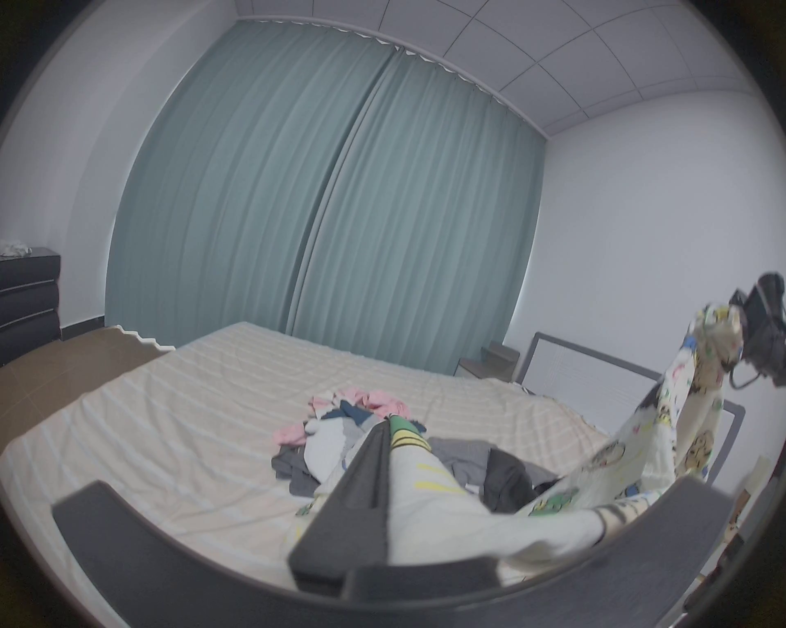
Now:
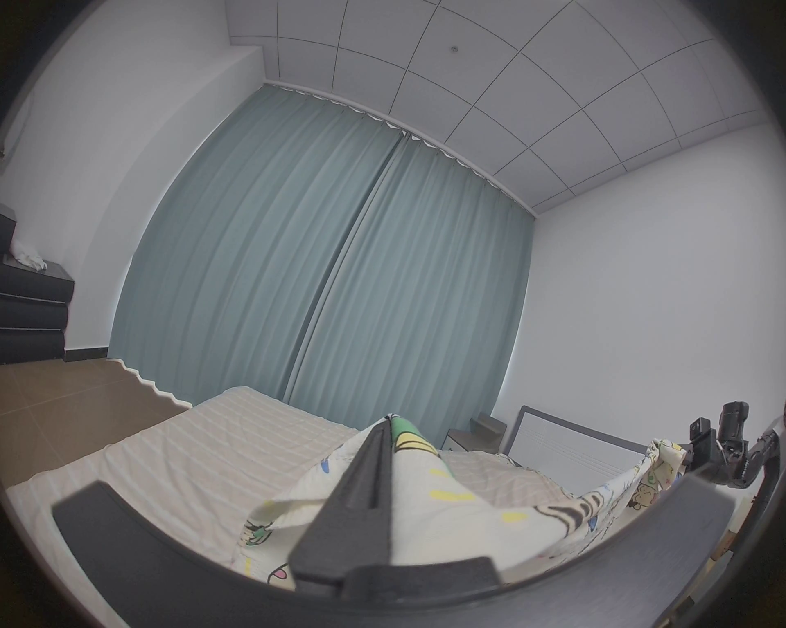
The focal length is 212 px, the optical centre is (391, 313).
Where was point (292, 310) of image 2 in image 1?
[286, 235]
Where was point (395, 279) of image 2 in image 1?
[397, 195]
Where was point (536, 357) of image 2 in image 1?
[551, 282]
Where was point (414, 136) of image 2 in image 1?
[408, 51]
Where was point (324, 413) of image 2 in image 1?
[329, 342]
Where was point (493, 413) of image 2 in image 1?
[504, 342]
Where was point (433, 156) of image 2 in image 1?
[431, 70]
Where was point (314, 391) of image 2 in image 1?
[317, 321]
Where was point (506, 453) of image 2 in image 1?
[520, 381]
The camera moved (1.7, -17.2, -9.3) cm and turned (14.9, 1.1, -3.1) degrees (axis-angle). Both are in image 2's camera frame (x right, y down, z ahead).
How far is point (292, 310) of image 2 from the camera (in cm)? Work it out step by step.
Match in image 1: (286, 235)
Lens distortion: too large to triangulate
Estimated depth: about 133.1 cm
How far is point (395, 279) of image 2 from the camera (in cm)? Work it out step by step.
Match in image 1: (397, 195)
Lens distortion: too large to triangulate
Estimated depth: about 154.4 cm
